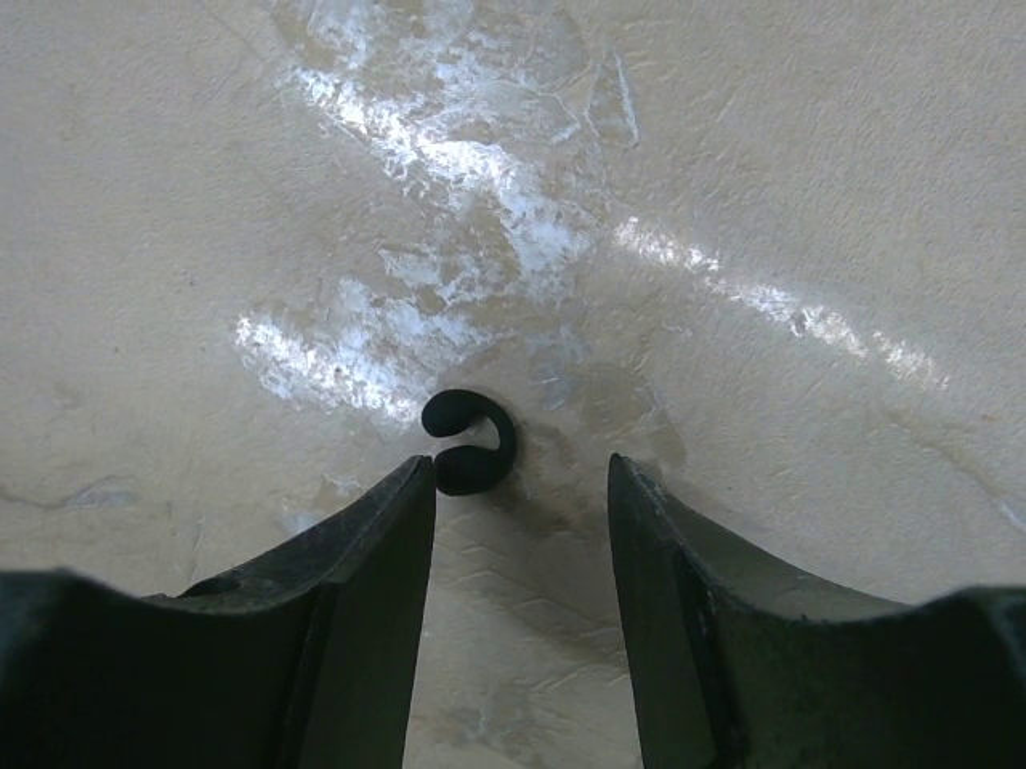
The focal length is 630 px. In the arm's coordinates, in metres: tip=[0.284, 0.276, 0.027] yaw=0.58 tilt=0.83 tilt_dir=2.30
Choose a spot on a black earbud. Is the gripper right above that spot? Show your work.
Black earbud: pixel (468, 442)
Where the gripper would land: (529, 460)
Gap right in the picture ≈ -0.016 m
Gap up in the picture ≈ 0.005 m
Picture right, in the arm's axes = (cos(yaw), sin(yaw)) = (cos(0.58), sin(0.58)) = (0.836, 0.548)
Picture up, in the arm's axes = (-sin(yaw), cos(yaw)) = (-0.548, 0.836)
Move = gap right * picture right + gap up * picture up = -0.016 * (0.836, 0.548) + 0.005 * (-0.548, 0.836) = (-0.016, -0.005) m
Goal = tip + move = (0.284, 0.276) + (-0.016, -0.005) = (0.268, 0.271) m
Distance to move = sqrt((-0.016)^2 + (-0.005)^2) = 0.017 m
Lined up (within 0.02 m)? 0.017 < 0.02, so yes
